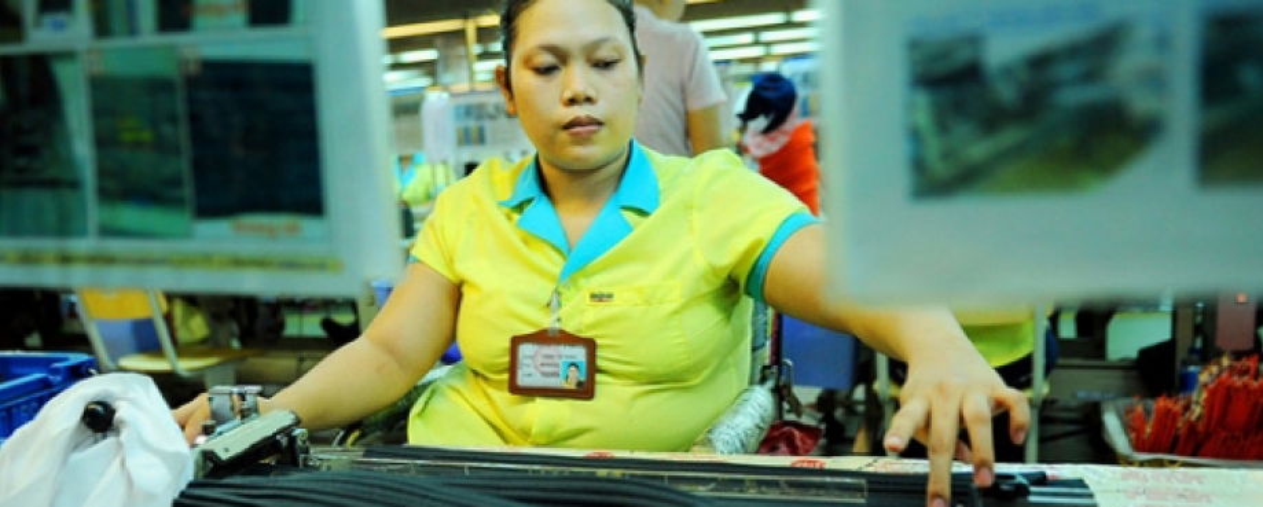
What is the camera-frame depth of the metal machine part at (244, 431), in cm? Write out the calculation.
Edges: (192, 448), (309, 447)
Real size across the line of sight ≈ 10.1 cm
Size in the image = √((309 - 192)² + (448 - 447)²) = 117 px
Focal length ≈ 920 px
Depth = focal length · real size / size in the image = 920 · 10.1 / 117 = 79.4 cm
